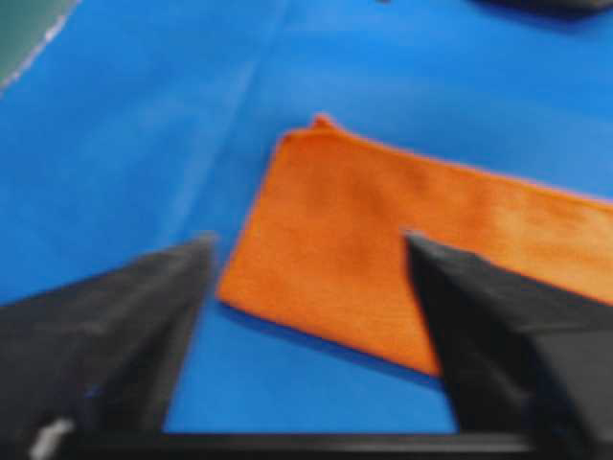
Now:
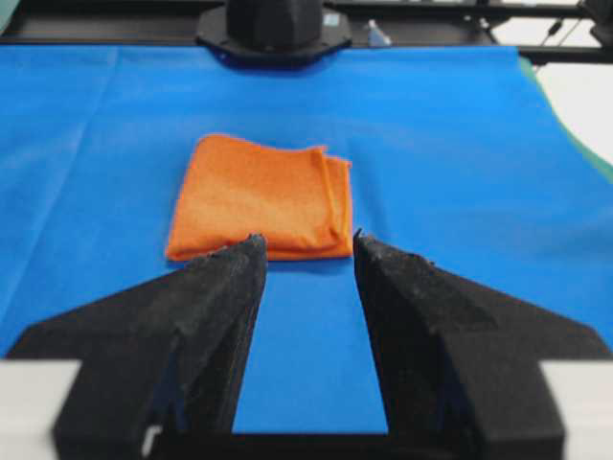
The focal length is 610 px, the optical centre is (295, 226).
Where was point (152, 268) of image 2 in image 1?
[321, 392]
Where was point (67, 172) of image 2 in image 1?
[220, 155]
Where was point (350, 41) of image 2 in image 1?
out of view
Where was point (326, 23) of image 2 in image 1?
out of view
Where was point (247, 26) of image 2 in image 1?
out of view
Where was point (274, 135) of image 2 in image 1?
[537, 150]
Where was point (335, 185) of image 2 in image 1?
out of view
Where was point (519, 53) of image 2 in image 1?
out of view
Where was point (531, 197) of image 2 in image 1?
out of view
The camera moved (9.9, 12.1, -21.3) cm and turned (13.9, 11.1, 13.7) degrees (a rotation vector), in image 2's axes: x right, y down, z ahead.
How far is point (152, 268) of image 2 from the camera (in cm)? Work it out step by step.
Match in image 1: (321, 392)
Lens distortion: small
With the camera's turn undone = (321, 392) rotated by (-13.9, -11.1, -13.7) degrees = (261, 568)
Parallax in y = 568 - 268 = 300 px
Pixels from centre = 568 - 226 = 342 px
Depth = (focal length × move down - pixels from centre × move ahead) / parallax = (610 × 12.1 - 342 × (-21.3)) / 300 = (7381 - (-7284.6)) / 300 = 14665.6 / 300 = 48.9 cm
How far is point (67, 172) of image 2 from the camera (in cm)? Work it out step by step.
Match in image 1: (220, 155)
Lens distortion: small
With the camera's turn undone = (220, 155) rotated by (-13.9, -11.1, -13.7) degrees = (98, 339)
Parallax in y = 339 - 172 = 167 px
Pixels from centre = 339 - 226 = 113 px
Depth = (focal length × move down - pixels from centre × move ahead) / parallax = (610 × 12.1 - 113 × (-21.3)) / 167 = (7381 - (-2406.9)) / 167 = 9787.9 / 167 = 58.6 cm
